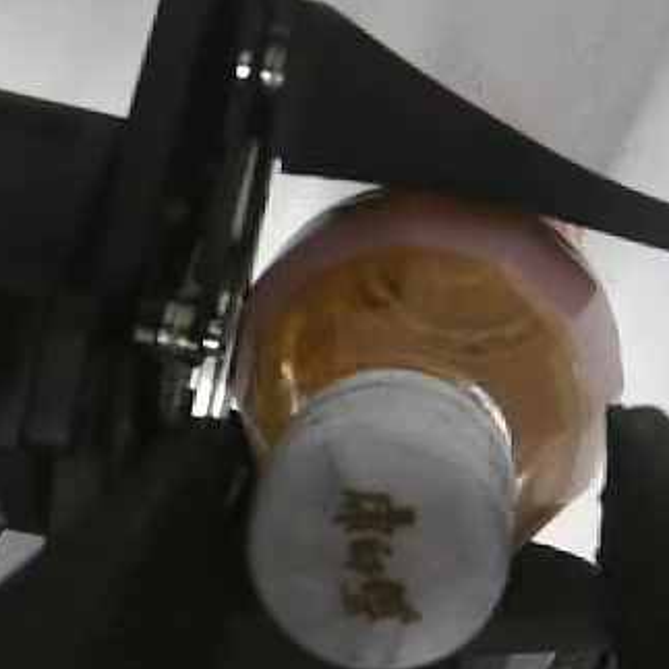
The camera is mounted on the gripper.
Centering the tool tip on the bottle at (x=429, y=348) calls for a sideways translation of 2 millimeters right.
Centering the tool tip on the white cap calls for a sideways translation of 4 millimeters left.
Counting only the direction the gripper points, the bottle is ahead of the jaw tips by 23 millimeters.
